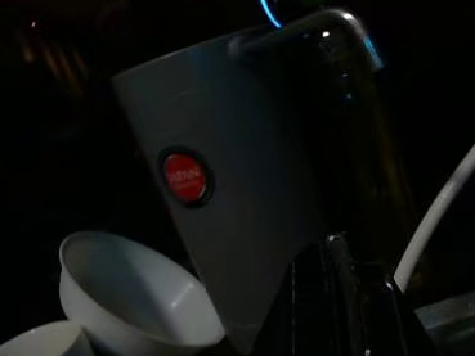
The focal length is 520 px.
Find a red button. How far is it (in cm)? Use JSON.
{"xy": [187, 178], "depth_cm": 35.7}
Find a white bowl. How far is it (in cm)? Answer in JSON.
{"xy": [140, 306], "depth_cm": 46.9}
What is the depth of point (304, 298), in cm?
8.3
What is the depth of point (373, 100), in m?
0.397
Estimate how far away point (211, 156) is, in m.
0.349
